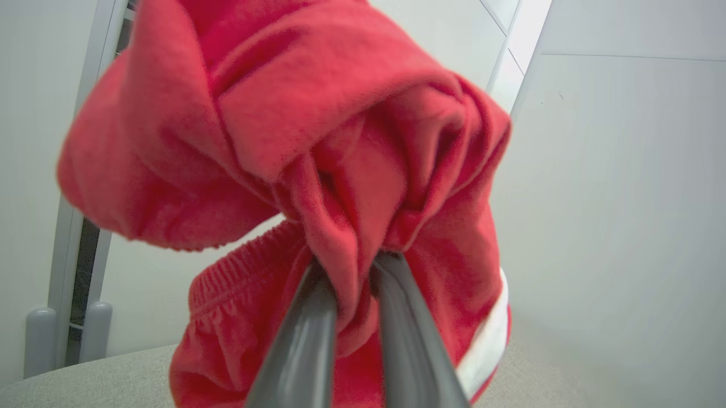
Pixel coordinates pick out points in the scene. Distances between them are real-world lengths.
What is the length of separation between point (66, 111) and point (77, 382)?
36.8 centimetres

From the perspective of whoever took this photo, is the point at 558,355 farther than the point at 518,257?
No

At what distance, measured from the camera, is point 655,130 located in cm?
62.3

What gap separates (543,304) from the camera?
72.3 centimetres

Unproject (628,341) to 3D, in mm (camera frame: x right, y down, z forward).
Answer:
(629, 327, 611)

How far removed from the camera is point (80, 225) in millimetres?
442

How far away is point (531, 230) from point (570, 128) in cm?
31.4

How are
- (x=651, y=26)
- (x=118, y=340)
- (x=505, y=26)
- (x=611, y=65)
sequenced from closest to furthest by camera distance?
(x=118, y=340) → (x=651, y=26) → (x=611, y=65) → (x=505, y=26)

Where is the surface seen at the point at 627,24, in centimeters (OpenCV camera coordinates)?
(69.6, -46.6, 67.2)

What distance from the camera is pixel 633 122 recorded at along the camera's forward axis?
67.5 cm

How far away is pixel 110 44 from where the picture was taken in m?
0.39

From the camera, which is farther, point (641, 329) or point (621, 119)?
point (621, 119)

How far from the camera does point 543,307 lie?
72.2cm

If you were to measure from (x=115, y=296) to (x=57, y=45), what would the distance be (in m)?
0.44

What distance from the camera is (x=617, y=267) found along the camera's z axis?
0.67 metres

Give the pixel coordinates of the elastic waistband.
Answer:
(238, 277)

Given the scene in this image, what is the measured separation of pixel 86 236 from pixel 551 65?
118.8 cm

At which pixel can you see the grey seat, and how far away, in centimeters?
(85, 379), 26.0 centimeters

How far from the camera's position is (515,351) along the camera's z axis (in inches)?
21.06

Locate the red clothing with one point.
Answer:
(340, 142)
